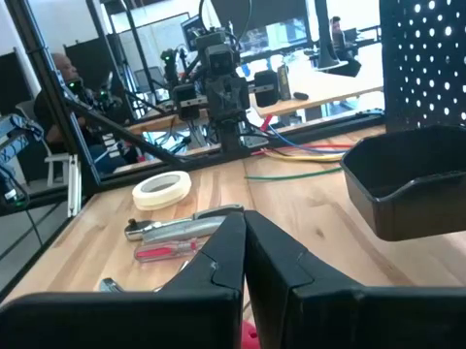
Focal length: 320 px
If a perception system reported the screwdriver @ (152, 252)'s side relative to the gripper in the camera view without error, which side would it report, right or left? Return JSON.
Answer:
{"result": "left"}
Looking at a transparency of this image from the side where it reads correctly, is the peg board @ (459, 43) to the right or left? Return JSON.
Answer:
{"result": "right"}
